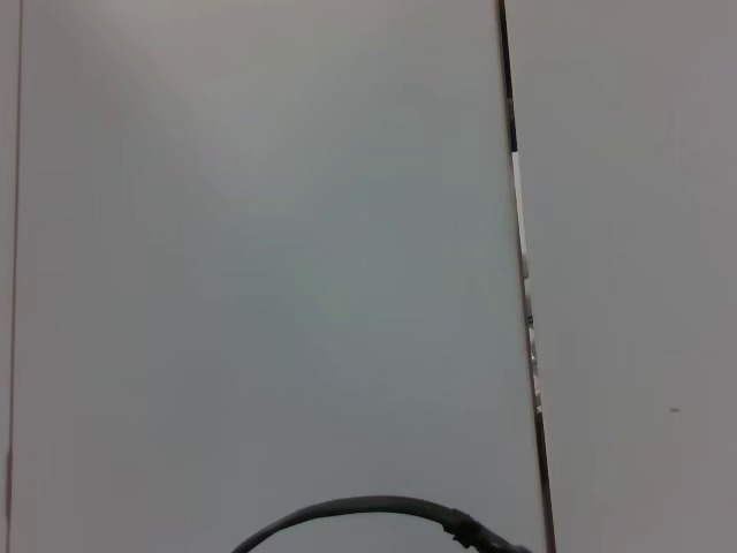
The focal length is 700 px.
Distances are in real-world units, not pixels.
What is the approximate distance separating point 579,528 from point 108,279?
1.221 ft

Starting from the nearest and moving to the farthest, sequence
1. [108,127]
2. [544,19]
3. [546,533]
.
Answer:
[546,533], [544,19], [108,127]

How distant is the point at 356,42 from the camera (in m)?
0.50

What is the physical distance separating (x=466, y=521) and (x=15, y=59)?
1.665 feet

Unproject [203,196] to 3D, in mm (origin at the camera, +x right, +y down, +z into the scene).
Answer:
(-128, -61, 519)

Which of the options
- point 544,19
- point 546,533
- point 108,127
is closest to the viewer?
point 546,533

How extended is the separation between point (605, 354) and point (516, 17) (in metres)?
0.23

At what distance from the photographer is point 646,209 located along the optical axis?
435mm

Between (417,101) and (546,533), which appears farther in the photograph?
(417,101)

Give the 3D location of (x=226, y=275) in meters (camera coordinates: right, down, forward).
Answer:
(-0.108, -0.002, 0.504)

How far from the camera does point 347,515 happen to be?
454mm

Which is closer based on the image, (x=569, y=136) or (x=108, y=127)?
(x=569, y=136)

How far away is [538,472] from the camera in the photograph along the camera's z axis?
0.43 metres

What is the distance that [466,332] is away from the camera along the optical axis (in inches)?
17.76

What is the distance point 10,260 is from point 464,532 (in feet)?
1.32

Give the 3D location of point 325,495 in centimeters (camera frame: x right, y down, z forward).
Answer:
(-3.3, 14.3, 46.0)

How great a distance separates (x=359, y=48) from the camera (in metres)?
0.50

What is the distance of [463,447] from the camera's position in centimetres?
44.0

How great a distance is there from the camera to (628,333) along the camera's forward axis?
0.43 meters

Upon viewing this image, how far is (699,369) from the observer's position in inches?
16.29

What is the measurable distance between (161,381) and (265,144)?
0.19 metres

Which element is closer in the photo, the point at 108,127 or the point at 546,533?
the point at 546,533

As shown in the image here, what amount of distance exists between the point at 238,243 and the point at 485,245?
7.00 inches
